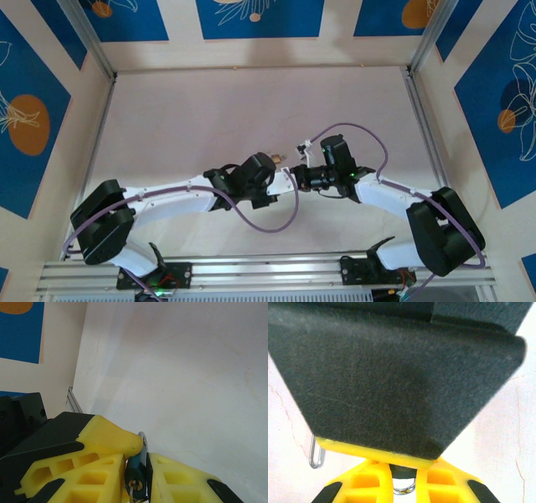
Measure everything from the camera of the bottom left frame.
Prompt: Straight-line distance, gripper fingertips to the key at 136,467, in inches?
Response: 0.4 inches

